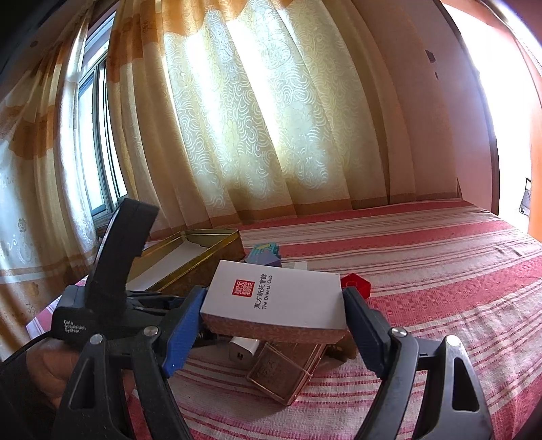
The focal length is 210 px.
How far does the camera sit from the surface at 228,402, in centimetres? about 12.2 centimetres
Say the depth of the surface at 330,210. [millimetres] about 538 millimetres
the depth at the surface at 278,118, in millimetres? about 476 millimetres
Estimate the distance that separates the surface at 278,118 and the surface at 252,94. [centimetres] about 9.4 centimetres
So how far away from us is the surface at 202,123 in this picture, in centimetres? about 51.1 centimetres
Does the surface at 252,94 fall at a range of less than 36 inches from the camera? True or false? true
